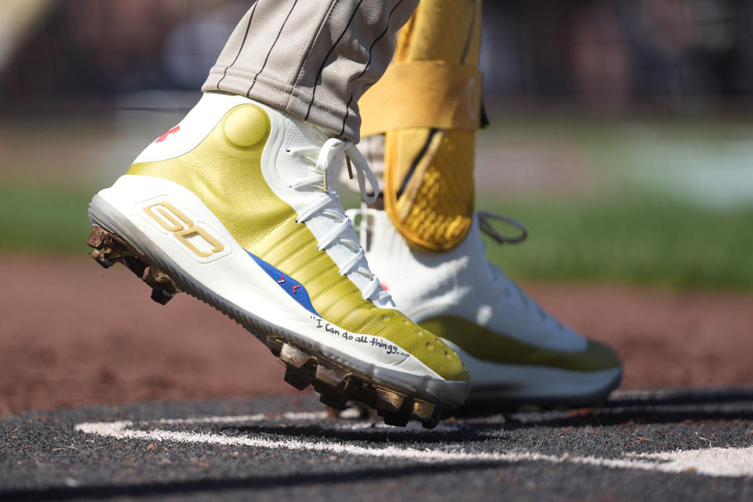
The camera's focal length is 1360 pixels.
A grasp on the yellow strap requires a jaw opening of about 0.057 metres.
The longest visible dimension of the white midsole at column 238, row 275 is 0.294 metres.
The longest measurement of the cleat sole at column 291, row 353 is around 0.280 metres.
